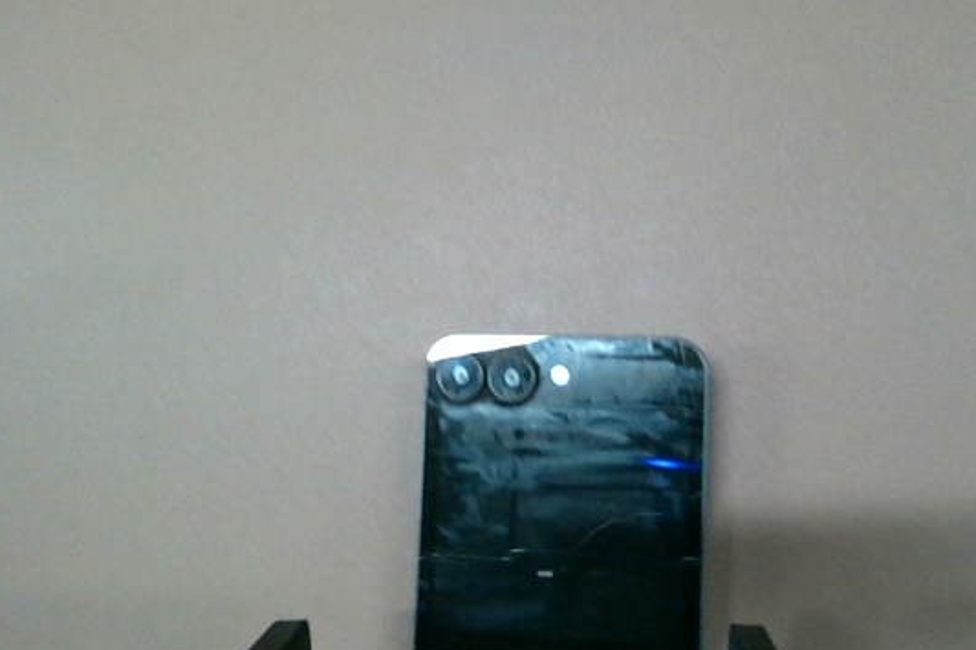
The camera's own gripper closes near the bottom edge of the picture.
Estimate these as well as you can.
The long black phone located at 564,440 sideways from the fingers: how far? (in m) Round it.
Right by 0.01 meters.
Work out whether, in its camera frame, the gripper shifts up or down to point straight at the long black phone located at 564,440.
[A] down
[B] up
B
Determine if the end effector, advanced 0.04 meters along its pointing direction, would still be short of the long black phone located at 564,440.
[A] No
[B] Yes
A
